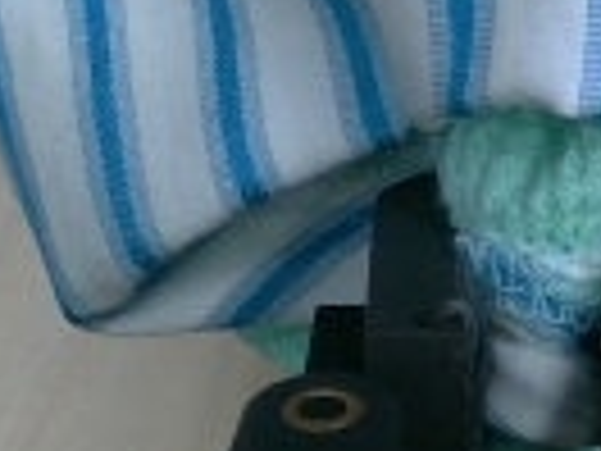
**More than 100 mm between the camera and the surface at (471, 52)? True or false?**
False

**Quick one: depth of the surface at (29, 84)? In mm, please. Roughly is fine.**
It's roughly 100 mm from the lens.

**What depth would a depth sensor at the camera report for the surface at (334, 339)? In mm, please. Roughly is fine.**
I'd estimate 90 mm.

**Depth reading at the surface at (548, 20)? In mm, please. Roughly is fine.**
76 mm.

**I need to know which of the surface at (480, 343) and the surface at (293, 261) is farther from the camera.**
I think the surface at (293, 261).

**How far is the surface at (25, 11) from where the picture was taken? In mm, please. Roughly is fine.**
99 mm or so.

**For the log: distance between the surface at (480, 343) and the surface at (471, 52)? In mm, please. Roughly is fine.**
Roughly 27 mm in a straight line.

